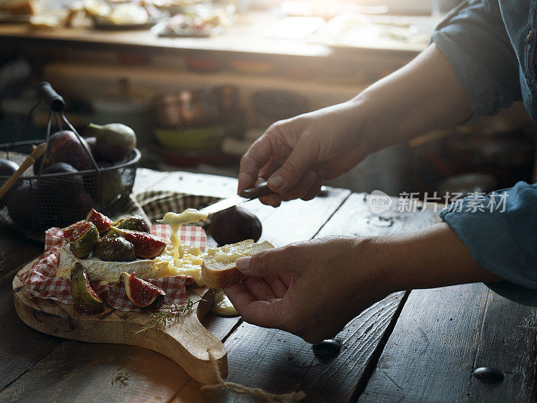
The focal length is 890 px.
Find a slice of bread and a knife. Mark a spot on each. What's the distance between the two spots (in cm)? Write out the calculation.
Slice of bread: pixel (226, 263), depth ≈ 104.4 cm
Knife: pixel (238, 198), depth ≈ 119.5 cm
Offset across the image ≈ 7.7 cm
Depth offset = 119.5 - 104.4 = 15.1 cm
Distance = sqrt(offset across the image^2 + depth offset^2) = sqrt(7.7^2 + 15.1^2) = 16.9 cm
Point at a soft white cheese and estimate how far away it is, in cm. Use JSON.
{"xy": [102, 266], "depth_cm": 105.6}
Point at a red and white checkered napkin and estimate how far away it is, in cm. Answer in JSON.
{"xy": [107, 291], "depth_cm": 104.2}
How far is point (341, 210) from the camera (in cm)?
132.2
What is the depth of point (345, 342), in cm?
100.0
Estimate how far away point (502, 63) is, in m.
1.245
